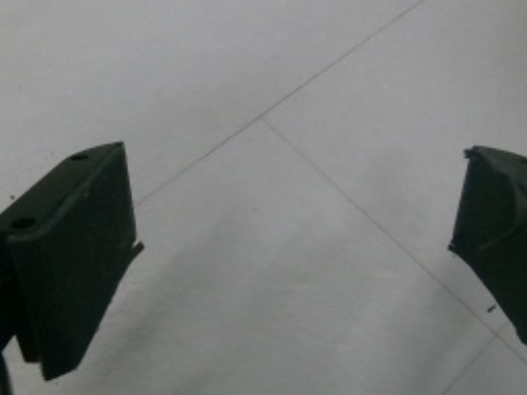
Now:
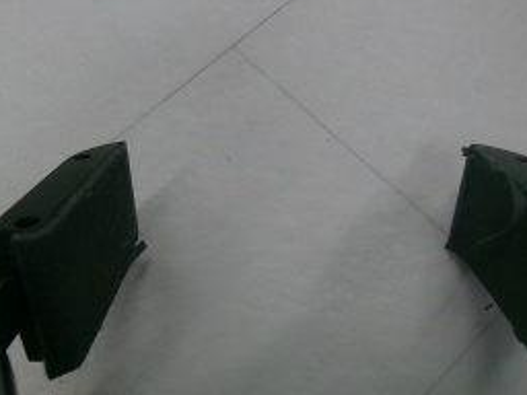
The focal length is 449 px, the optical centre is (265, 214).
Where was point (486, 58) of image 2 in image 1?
[471, 136]
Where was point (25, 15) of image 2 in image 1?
[85, 82]
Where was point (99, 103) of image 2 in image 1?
[146, 159]
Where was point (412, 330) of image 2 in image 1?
[409, 361]
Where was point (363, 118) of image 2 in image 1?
[368, 181]
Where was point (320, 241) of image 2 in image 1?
[331, 283]
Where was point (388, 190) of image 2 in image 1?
[389, 242]
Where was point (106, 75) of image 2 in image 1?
[152, 135]
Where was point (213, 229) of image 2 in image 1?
[240, 269]
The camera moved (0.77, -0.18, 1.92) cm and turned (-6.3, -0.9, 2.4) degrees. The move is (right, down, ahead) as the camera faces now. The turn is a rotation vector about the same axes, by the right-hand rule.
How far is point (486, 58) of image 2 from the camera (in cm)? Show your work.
Match in image 1: (471, 136)
Lens distortion: small
Corrected for the turn = (471, 136) rotated by (6.3, 0.9, -2.4) degrees = (481, 74)
Shift in y = 74 − 58 = 16 px
Pixels from centre = 74 − 214 = -140 px
Depth = (focal length × move down − pixels from centre × move ahead) ÷ shift = (449 × (-0.18) − (-140) × 1.92) ÷ 16 = (-80.82 − (-268.8)) ÷ 16 = 187.98 ÷ 16 = 11.7 cm
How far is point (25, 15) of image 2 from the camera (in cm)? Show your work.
Match in image 1: (85, 82)
Lens distortion: small
Corrected for the turn = (85, 82) rotated by (6.3, 0.9, -2.4) degrees = (80, 35)
Shift in x = 80 − 25 = 55 px
Pixels from centre = 80 − 265 = -185 px
Depth = (focal length × move right − pixels from centre × move ahead) ÷ shift = (449 × 0.77 − (-185) × 1.92) ÷ 55 = (345.73 − (-355.2)) ÷ 55 = 700.93 ÷ 55 = 12.7 cm
